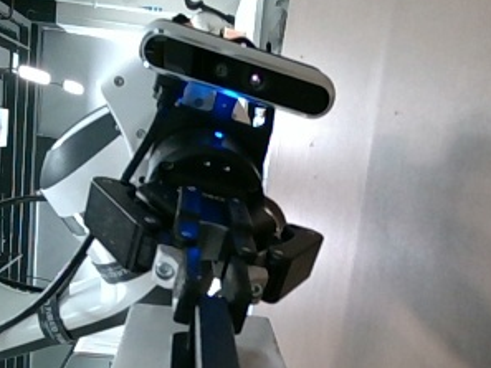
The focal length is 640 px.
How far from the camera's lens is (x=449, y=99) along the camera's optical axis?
439 millimetres

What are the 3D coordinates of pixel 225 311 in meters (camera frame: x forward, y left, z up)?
(0.242, 0.008, -0.049)

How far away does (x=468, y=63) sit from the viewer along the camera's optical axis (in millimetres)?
414

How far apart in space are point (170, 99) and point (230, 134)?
0.038m

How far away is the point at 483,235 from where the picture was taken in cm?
35.5

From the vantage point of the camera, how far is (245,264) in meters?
0.288

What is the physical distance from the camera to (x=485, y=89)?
1.262 ft

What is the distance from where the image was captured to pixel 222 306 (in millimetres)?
248

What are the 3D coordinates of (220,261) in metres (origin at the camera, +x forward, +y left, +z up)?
(0.299, 0.012, -0.037)

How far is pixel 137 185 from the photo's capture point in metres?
0.370

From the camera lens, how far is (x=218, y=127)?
14.46 inches

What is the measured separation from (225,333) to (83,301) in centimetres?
36.8

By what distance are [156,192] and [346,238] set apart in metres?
0.355

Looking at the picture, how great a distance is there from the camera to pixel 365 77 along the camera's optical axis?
26.28 inches

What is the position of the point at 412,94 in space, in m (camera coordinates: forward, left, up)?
(0.515, -0.132, 0.069)

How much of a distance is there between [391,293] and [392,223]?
0.057 meters
